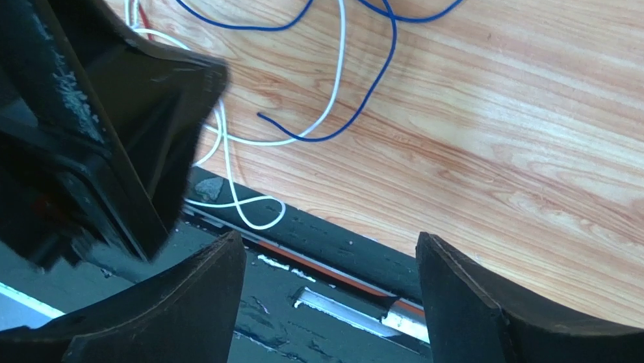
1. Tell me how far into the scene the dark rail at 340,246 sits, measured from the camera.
~27.5 cm.
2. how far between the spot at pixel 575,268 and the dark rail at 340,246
~13.6 cm.
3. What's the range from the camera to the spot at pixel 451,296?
~10.2 cm.
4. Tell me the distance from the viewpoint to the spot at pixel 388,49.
~21.9 cm.
